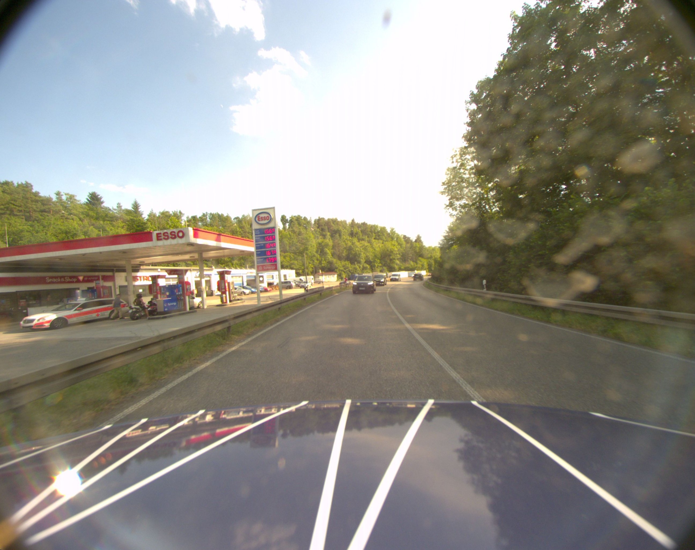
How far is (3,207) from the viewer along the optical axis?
221ft

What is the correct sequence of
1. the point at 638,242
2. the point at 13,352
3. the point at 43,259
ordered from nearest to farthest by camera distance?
the point at 638,242 < the point at 13,352 < the point at 43,259

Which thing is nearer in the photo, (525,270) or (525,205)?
(525,270)

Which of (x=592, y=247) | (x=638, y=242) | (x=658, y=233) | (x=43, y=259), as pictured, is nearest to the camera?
(x=658, y=233)

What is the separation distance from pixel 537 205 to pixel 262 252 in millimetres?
18344

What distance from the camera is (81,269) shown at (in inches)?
849

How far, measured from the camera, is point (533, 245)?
10393 millimetres

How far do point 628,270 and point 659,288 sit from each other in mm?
697

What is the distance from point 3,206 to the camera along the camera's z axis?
68307 millimetres

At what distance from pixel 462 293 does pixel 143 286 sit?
105 ft

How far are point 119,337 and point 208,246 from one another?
22.9 feet

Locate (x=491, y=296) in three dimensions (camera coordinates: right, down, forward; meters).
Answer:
(7.17, 0.94, 12.25)

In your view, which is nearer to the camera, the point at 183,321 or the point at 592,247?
the point at 592,247

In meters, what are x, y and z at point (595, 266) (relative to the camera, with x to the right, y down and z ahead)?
(9.25, -0.43, 9.17)

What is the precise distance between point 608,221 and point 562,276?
2.28 metres

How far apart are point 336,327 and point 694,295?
31.0ft

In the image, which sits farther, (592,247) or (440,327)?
(592,247)

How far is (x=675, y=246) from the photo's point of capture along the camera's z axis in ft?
19.9

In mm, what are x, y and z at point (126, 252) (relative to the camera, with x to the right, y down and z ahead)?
(-15504, -1781, 17014)

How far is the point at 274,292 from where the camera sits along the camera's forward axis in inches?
1666

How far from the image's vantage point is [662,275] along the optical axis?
20.6 ft

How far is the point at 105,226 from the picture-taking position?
79162 millimetres

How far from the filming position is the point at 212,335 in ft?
18.6
